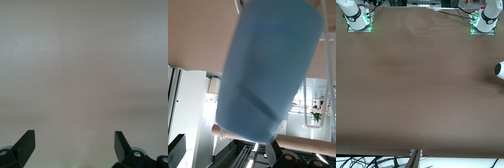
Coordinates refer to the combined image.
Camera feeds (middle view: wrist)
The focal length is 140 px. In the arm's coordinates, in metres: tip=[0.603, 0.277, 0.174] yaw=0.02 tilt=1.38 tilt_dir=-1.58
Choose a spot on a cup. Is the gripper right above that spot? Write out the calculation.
Cup: at (269, 69)
Where the gripper would land: (243, 8)
Gap right in the image ≈ 0.026 m
Gap up in the image ≈ 0.078 m (measured in the arm's xy plane; from this camera angle, the point appears below the landing spot)
Image right, in the arm's axes = (cos(yaw), sin(yaw)) = (cos(0.02), sin(0.02)) = (1.000, 0.020)
Image up, in the arm's axes = (-sin(yaw), cos(yaw)) = (-0.020, 1.000)
Move = gap right × image right + gap up × image up = 0.026 × (1.000, 0.020) + 0.078 × (-0.020, 1.000) = (0.024, 0.079) m
Goal = tip + move = (0.603, 0.277) + (0.024, 0.079) = (0.627, 0.356) m
Length of the move = √(0.024² + 0.079²) = 0.083 m
Lined up (within 0.02 m)? 0.083 ≥ 0.02, so no
